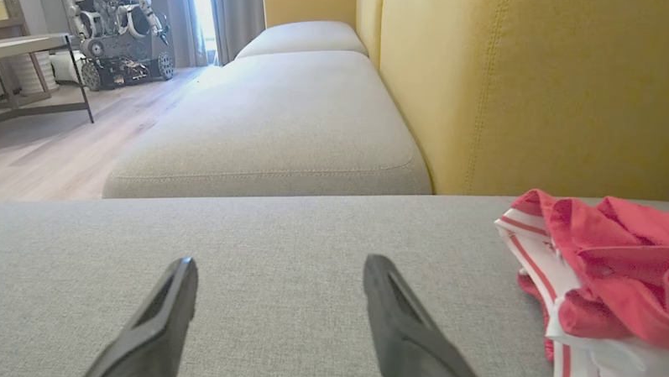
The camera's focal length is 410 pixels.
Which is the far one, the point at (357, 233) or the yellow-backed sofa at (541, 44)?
The yellow-backed sofa at (541, 44) sits farther back.

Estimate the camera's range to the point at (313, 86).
About 103.7 centimetres.

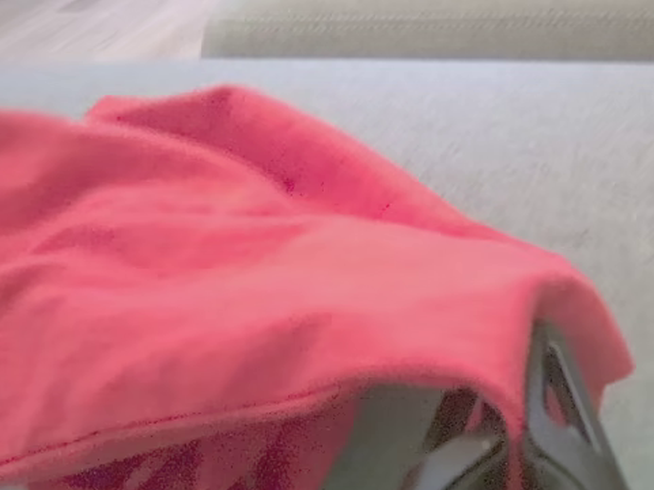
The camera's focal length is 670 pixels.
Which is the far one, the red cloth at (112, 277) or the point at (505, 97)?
The point at (505, 97) sits farther back.

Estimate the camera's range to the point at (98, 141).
About 18.2 centimetres.

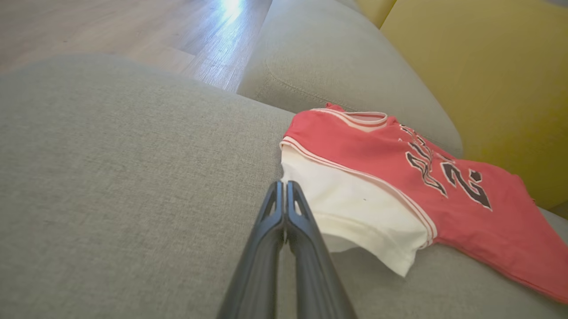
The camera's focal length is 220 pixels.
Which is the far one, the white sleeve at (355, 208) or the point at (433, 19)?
The point at (433, 19) sits farther back.

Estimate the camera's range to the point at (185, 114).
About 20.9 centimetres.

